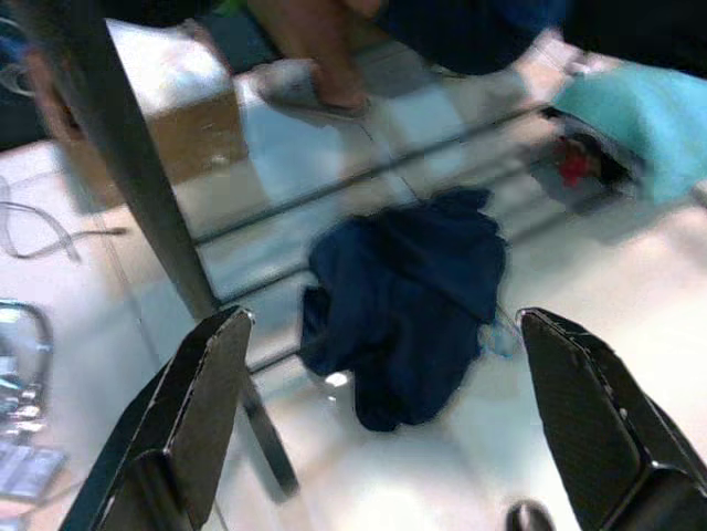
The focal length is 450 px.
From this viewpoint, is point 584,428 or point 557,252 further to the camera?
point 557,252

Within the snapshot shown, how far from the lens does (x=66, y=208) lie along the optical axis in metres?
0.833

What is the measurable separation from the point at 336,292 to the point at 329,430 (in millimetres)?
228

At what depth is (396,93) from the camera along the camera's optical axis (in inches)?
40.28

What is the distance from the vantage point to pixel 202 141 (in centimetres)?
81.9

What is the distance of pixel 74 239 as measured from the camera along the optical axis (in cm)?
81.0

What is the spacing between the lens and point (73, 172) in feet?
2.841

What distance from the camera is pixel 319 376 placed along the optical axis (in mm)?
746

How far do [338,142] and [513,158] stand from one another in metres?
0.379

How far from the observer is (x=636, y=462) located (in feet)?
0.222

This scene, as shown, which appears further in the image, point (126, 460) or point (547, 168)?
point (547, 168)

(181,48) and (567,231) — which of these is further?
(567,231)

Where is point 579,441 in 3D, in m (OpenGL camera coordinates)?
(0.042, -0.032, -0.084)

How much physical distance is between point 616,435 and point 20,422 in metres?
0.824

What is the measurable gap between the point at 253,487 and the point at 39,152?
0.748 m

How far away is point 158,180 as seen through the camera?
0.637 ft

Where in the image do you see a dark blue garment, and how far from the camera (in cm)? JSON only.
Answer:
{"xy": [410, 292], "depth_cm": 69.2}

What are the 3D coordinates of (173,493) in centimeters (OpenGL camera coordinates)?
(-2.8, -3.5, -7.1)
